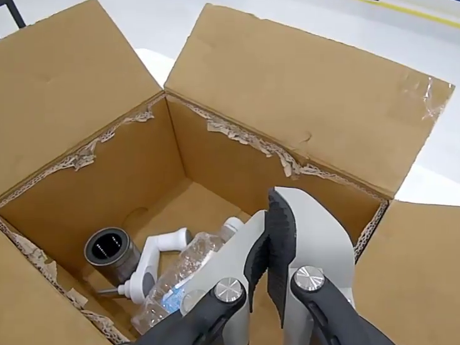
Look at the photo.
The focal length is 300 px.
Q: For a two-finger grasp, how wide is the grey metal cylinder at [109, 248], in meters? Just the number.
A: 0.062
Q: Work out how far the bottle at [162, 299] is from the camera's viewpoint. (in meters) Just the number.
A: 0.339
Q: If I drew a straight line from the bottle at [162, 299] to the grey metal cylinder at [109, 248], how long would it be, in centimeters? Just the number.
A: 9.2
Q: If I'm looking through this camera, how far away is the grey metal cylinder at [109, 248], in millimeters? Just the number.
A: 364
